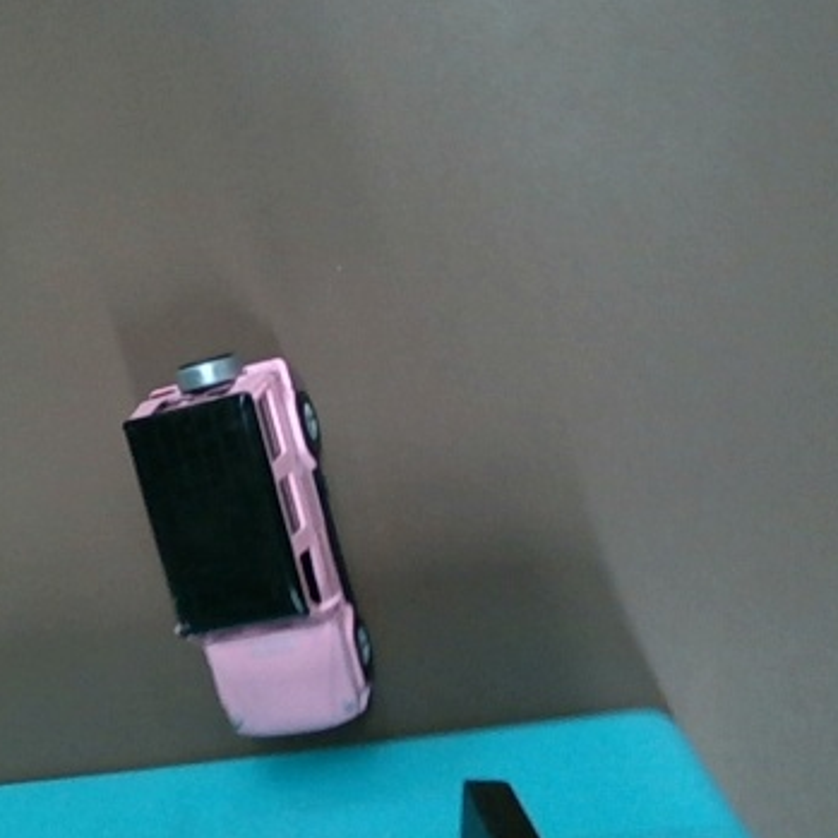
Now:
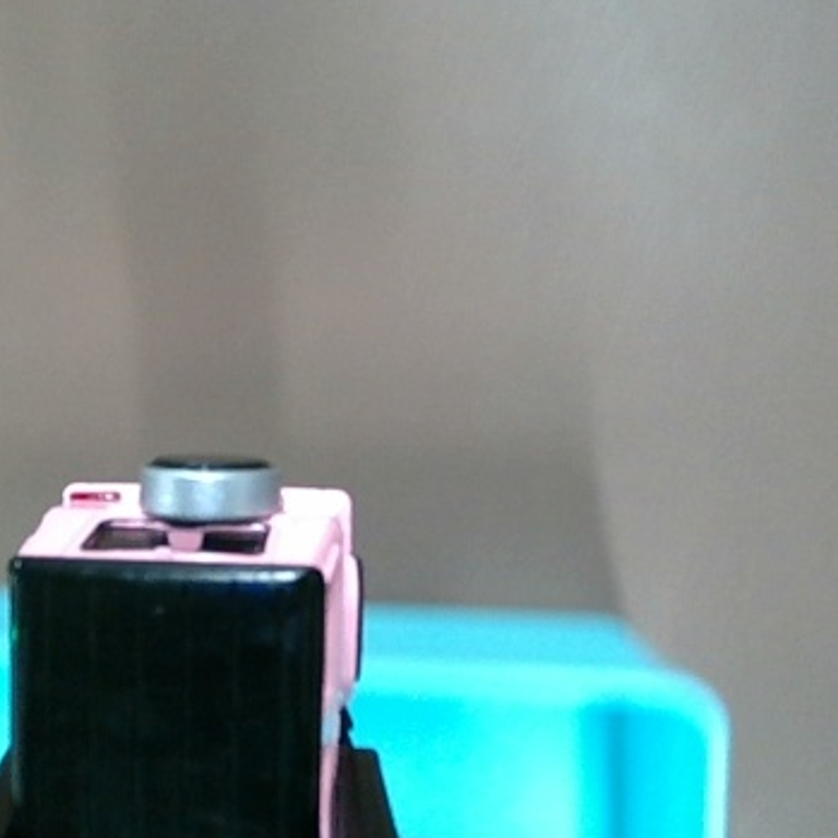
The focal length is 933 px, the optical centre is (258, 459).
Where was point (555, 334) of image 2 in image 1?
[531, 431]
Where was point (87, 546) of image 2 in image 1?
moved
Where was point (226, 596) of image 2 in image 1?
moved
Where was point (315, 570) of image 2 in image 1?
moved
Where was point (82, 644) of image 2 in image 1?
moved
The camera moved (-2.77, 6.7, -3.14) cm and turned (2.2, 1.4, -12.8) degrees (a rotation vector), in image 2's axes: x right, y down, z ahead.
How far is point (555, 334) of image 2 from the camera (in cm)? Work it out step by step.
Same point in image 1: (531, 431)
Lens distortion: small
Without the rotation = (531, 431) rotated by (-2.2, -1.4, 12.8) degrees = (502, 525)
Disparity in y = 525 − 334 = 191 px
Pixels from centre = 525 − 459 = 66 px
Depth = (focal length × move down − pixels from centre × move ahead) ÷ disparity = (933 × 6.7 − 66 × (-3.14)) ÷ 191 = (6251.1 − (-207.24)) ÷ 191 = 6458.34 ÷ 191 = 33.8 cm
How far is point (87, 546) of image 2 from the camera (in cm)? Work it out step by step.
Same point in image 1: it moved, so can't triangulate
Depth by eye ≈ 13.6 cm
